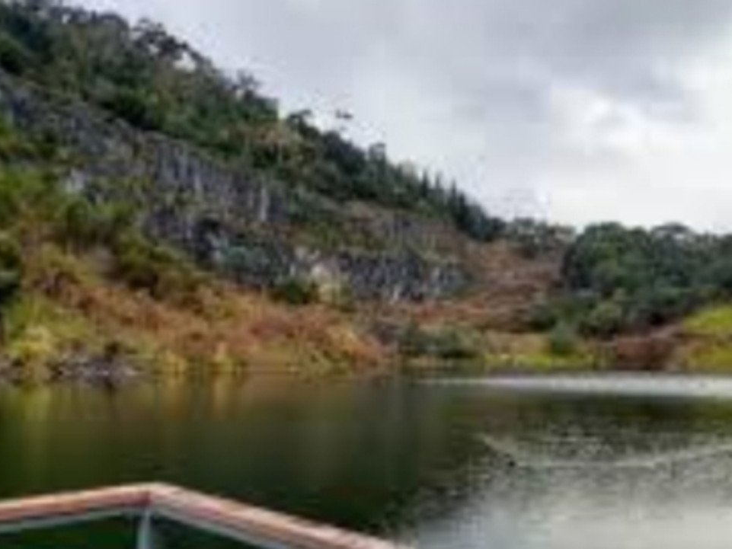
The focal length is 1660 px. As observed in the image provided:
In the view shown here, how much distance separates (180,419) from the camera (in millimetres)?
76789

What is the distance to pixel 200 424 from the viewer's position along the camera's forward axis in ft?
244

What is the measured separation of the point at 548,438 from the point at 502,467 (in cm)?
1495

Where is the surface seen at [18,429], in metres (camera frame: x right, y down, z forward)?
(-14.01, 6.27, 67.13)

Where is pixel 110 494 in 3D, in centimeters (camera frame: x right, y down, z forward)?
(-143, 123, 928)

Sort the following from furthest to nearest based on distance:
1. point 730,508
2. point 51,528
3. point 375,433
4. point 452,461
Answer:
point 375,433
point 452,461
point 730,508
point 51,528

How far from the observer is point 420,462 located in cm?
6232

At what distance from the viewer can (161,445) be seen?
62583 mm

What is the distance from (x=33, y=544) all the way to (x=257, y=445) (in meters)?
56.8

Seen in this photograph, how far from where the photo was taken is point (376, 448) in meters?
67.4

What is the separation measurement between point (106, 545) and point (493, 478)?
48673 mm

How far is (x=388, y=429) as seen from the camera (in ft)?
255

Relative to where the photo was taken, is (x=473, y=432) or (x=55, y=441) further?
(x=473, y=432)

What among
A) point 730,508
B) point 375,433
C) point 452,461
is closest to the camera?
point 730,508

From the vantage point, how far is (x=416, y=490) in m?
52.4

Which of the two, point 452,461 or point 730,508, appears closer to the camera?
point 730,508

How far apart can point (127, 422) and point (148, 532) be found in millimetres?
65397

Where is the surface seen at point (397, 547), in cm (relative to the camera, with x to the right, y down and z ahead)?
(15, 131, 798)

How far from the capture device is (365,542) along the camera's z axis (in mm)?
7970

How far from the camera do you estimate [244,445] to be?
214 ft

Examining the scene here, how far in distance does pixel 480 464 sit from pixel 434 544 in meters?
20.8

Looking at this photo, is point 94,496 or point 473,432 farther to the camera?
point 473,432

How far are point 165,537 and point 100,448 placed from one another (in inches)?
2034
